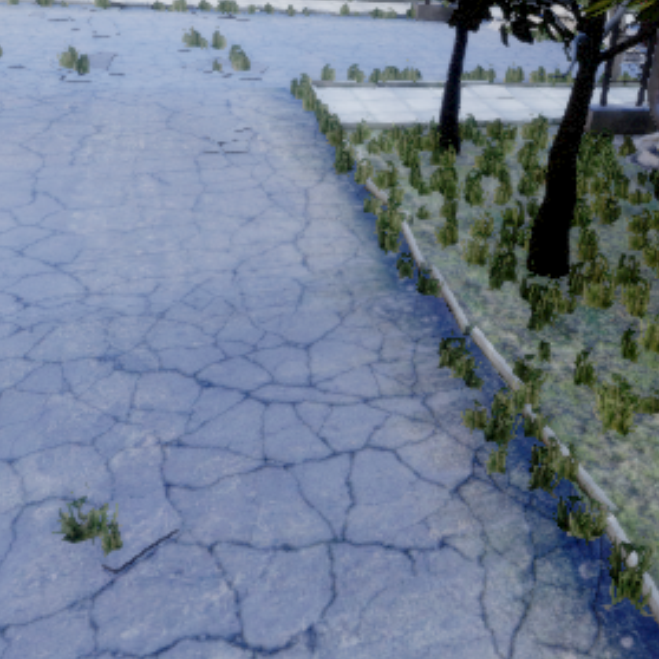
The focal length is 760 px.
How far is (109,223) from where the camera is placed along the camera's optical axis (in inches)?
448

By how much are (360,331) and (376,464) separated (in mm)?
2142

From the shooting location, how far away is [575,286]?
969 centimetres

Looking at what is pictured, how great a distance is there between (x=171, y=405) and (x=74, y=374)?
3.70ft

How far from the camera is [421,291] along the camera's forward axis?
9.78 metres

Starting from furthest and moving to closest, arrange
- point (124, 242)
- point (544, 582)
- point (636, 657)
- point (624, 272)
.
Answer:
1. point (124, 242)
2. point (624, 272)
3. point (544, 582)
4. point (636, 657)

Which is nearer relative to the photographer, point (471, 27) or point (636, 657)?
point (636, 657)

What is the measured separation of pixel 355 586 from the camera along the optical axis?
629cm

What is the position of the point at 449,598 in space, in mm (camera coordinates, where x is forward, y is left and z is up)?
(6148, -975, -1989)

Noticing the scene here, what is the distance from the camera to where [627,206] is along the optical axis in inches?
484

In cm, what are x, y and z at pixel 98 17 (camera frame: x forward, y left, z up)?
(2254, 658, 913)

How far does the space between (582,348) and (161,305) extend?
498cm

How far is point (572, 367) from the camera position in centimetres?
849

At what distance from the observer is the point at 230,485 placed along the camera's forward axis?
720 cm

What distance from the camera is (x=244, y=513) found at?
6930 mm

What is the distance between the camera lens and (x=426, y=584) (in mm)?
6263

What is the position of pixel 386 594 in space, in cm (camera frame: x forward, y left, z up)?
(622, -50, -194)

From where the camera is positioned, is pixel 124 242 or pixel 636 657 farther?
pixel 124 242

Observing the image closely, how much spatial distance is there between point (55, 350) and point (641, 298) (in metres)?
6.87

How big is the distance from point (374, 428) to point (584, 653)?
2815 millimetres

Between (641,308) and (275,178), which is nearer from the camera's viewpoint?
(641,308)

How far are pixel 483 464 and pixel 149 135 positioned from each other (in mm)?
9787

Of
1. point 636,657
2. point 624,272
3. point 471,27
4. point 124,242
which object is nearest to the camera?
point 636,657
